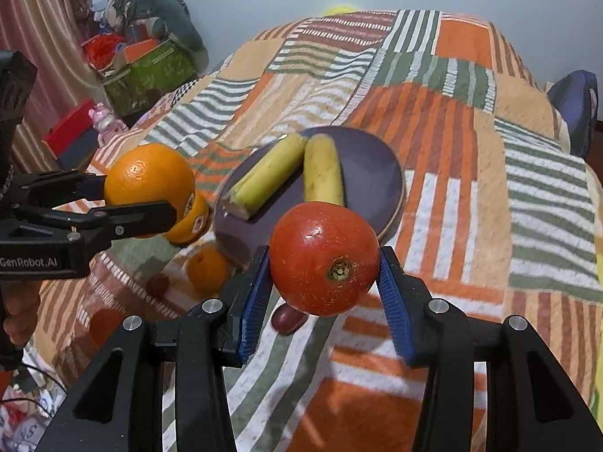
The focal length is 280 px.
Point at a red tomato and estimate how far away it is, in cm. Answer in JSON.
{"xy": [324, 252], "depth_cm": 9.5}
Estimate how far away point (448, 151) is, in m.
0.279
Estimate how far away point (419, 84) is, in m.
0.372
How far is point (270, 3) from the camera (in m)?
1.180
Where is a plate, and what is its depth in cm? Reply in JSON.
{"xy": [373, 180], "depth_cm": 25.7}
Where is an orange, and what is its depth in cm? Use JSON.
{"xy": [150, 172], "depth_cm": 14.0}
